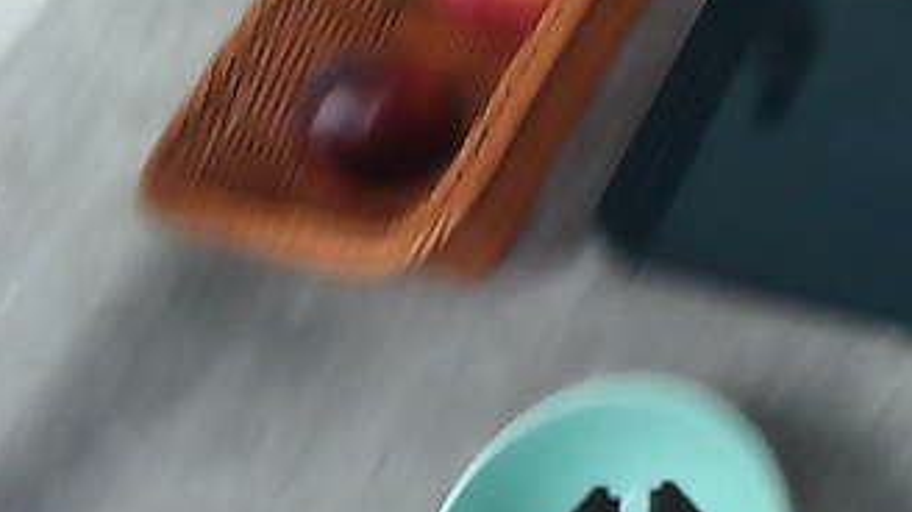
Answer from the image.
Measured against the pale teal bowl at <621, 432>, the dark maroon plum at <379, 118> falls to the left in the image.
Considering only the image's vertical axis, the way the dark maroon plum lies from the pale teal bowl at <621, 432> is up.
